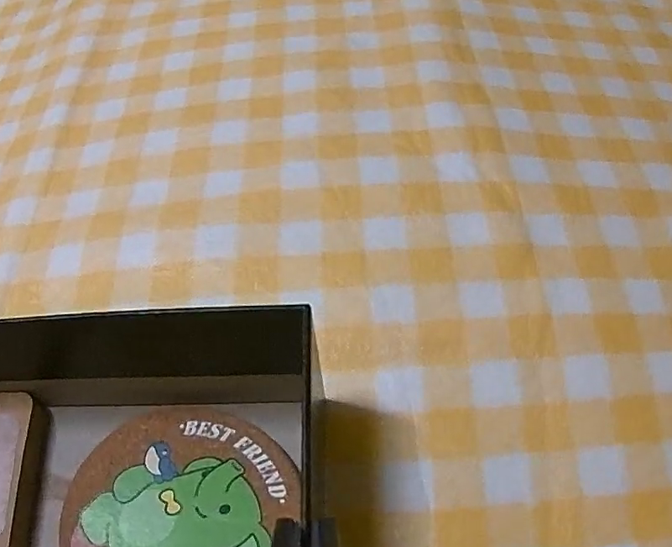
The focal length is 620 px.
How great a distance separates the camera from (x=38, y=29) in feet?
1.437

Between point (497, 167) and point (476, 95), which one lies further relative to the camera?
point (476, 95)

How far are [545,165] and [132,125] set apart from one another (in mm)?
233

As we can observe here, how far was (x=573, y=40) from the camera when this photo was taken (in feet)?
1.251

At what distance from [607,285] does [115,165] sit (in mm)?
263

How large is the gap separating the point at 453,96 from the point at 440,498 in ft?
0.737

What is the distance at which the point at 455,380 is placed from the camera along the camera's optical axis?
9.70 inches

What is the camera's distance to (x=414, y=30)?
0.382 m

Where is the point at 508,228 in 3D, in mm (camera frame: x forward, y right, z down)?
(290, 82, -23)

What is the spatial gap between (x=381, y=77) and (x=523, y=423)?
21.7cm

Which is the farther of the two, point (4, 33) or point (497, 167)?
point (4, 33)

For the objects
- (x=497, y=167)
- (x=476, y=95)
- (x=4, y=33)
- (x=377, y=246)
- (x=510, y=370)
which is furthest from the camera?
(x=4, y=33)

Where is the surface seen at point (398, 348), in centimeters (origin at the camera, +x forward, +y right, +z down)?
(25.6, 2.6, 3.1)

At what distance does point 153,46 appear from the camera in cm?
39.9

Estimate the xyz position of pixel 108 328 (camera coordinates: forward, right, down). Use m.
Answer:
(0.202, -0.077, 0.017)

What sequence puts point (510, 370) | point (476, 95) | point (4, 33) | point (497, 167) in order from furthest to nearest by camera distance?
1. point (4, 33)
2. point (476, 95)
3. point (497, 167)
4. point (510, 370)

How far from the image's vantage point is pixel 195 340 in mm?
209

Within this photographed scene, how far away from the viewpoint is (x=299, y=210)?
30.2cm

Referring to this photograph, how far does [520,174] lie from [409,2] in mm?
168

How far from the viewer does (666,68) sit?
14.44 inches

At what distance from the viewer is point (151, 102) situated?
0.363 meters

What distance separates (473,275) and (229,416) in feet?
0.403

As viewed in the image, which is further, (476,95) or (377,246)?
(476,95)
